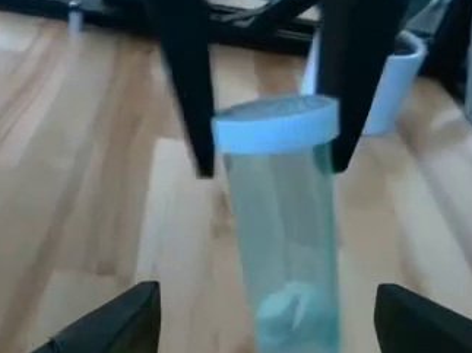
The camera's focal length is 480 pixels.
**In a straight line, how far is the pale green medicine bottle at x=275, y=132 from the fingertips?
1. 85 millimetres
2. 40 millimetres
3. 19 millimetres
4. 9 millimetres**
2.

